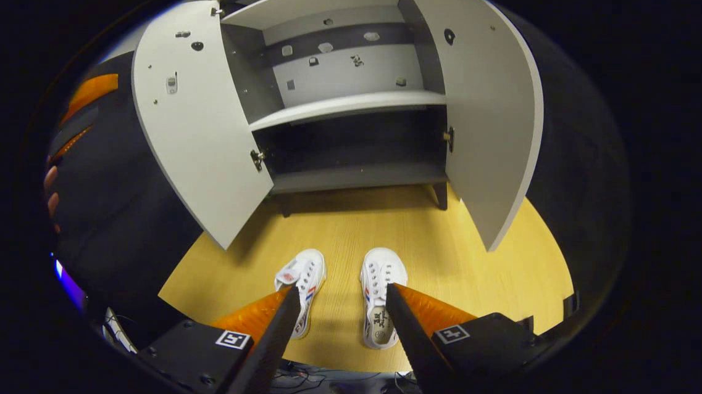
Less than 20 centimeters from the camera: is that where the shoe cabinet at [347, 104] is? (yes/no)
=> no
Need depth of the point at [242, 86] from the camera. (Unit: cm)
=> 38 centimeters
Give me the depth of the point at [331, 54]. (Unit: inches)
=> 20 inches
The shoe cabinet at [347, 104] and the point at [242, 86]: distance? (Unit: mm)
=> 295 millimeters
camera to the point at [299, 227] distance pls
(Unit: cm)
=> 56 centimeters
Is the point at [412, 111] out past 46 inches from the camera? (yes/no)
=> no
